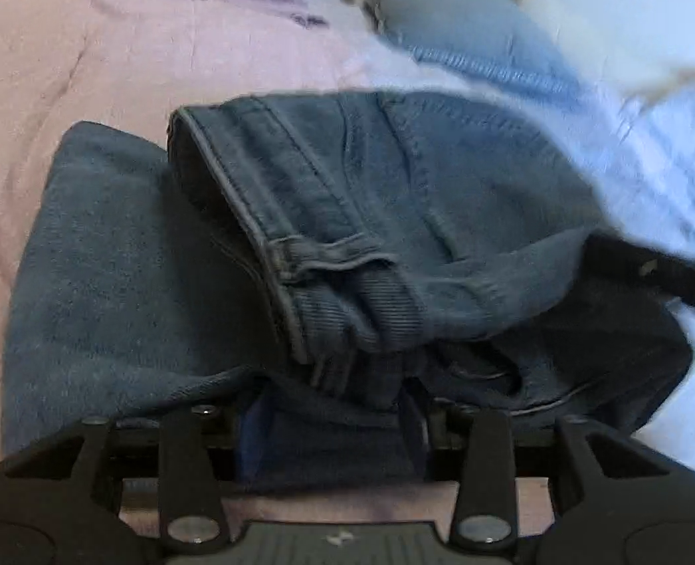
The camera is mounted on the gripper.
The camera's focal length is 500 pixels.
### What distance is the point at <570, 98> from the camera at? In centimetres, please.
roughly 85.3 centimetres

### the depth at the point at <565, 4>? In centimetres, please.
roughly 138.3 centimetres

### Need to know the nearer one: the point at <104, 288> or the point at <684, 10>.
the point at <104, 288>

### Given the point at <66, 127> and the point at <460, 30>, return the one closer to the camera.
the point at <66, 127>

### What distance is the point at <155, 393> from the camera at? In centimetres, please.
roughly 14.0 centimetres

### Measure the point at <104, 288> to the point at <460, 30>, straight line. In centimetres, please.
roughly 81.2 centimetres

